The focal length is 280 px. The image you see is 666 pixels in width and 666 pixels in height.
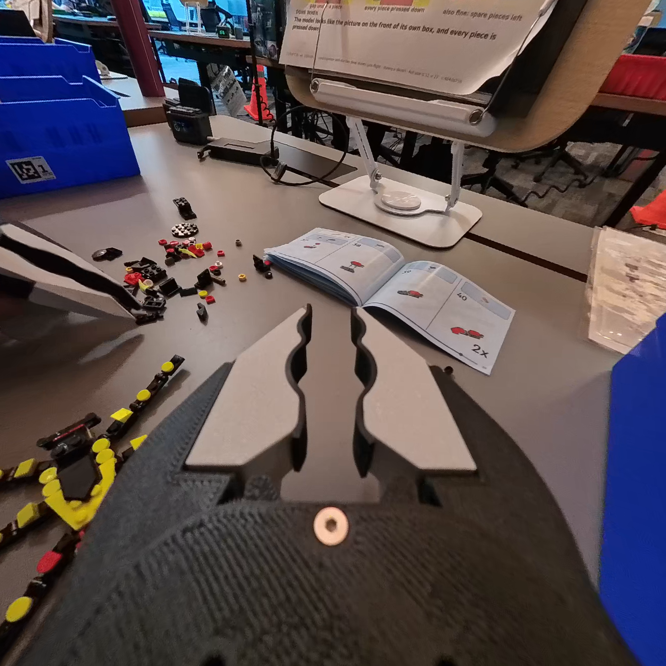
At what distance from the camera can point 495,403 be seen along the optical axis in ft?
0.709

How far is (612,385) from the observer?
23.0 cm

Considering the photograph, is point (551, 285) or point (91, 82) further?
point (91, 82)

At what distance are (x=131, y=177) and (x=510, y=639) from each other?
2.101ft

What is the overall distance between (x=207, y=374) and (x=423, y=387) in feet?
0.610

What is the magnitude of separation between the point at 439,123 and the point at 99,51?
182.66 inches

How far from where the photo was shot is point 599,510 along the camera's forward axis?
169mm

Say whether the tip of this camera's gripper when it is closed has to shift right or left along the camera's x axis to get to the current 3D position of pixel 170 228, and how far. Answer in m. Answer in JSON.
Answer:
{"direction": "left", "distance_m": 0.212}

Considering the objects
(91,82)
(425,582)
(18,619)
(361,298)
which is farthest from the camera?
(91,82)

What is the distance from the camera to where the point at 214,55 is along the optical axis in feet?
6.806

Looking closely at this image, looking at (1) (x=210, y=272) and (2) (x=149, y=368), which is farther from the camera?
(1) (x=210, y=272)

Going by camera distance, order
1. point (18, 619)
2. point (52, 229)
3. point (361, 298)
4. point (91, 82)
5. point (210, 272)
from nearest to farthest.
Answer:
1. point (18, 619)
2. point (361, 298)
3. point (210, 272)
4. point (52, 229)
5. point (91, 82)

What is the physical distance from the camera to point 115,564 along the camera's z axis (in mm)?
48

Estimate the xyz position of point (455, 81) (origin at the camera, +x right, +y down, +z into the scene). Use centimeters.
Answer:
(11.5, -23.5, 26.1)

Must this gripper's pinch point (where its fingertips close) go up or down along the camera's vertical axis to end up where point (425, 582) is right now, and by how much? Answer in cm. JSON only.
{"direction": "down", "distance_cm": 5.3}

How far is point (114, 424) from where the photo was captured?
179mm

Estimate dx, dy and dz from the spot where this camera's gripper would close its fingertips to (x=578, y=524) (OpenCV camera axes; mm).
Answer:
(144, 127, 11)

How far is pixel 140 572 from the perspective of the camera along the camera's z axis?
1.74 inches

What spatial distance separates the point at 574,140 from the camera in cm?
126.2

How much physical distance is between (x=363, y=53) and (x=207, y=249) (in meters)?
0.270

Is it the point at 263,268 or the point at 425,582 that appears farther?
the point at 263,268

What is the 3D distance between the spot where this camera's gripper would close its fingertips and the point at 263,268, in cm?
18.5

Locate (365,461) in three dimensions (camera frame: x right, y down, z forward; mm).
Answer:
(9, 36, 77)

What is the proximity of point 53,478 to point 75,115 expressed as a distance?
0.483 m

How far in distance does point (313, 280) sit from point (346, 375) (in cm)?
11.8

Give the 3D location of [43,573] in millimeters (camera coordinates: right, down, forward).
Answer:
(-136, 113, 132)

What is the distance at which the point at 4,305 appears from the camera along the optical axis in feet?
0.632
